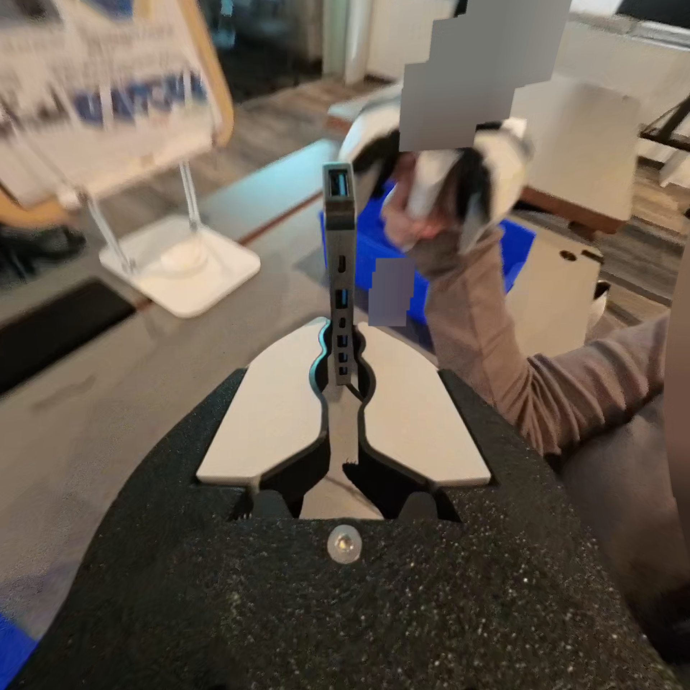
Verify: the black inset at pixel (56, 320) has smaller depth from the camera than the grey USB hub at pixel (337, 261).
No
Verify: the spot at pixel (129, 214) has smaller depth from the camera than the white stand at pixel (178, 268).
No
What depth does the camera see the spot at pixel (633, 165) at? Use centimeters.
~76.8 centimeters
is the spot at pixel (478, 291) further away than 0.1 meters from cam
Yes
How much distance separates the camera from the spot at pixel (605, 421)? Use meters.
~0.279 meters
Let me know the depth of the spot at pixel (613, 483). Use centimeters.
~24.5 centimeters
